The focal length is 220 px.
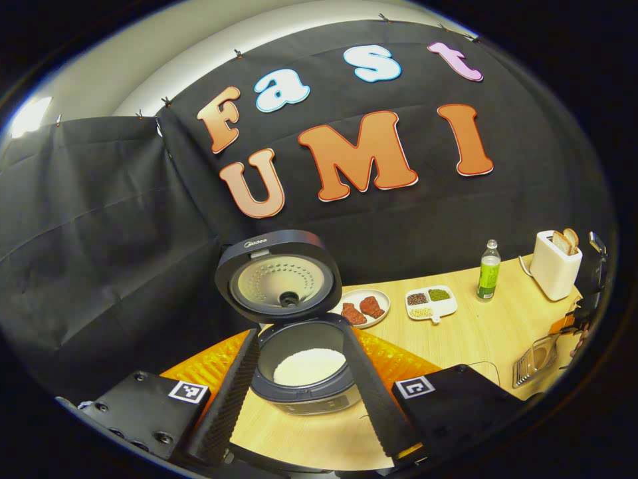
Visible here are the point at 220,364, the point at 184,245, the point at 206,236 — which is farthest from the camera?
the point at 206,236

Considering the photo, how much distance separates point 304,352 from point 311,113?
0.844 meters

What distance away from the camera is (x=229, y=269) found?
1.107 ft

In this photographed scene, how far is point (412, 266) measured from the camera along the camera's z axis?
0.752 meters

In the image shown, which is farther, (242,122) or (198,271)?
(198,271)

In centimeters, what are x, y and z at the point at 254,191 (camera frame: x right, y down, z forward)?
(-27.7, -23.7, 86.9)

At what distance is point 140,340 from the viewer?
47.7 cm

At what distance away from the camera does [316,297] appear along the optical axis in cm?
43.6

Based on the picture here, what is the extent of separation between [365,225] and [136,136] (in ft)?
4.077

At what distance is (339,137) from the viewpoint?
633 millimetres

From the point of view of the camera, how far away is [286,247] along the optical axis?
31.8cm

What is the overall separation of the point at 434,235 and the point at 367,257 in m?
0.276

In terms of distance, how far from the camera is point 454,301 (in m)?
0.522

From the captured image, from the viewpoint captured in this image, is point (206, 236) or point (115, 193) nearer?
point (115, 193)

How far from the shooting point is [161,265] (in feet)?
2.266

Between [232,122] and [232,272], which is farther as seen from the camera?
[232,122]

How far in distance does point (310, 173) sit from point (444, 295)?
0.662 m

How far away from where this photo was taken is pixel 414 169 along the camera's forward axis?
1.999 ft

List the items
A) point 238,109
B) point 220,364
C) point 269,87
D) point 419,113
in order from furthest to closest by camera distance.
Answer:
point 238,109 > point 269,87 > point 419,113 > point 220,364

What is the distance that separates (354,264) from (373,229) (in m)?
0.187

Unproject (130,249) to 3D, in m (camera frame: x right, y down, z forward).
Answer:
(-0.713, 0.037, 0.571)

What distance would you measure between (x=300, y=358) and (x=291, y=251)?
32.8 centimetres

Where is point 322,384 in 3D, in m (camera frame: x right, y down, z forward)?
(0.015, 0.265, 0.268)
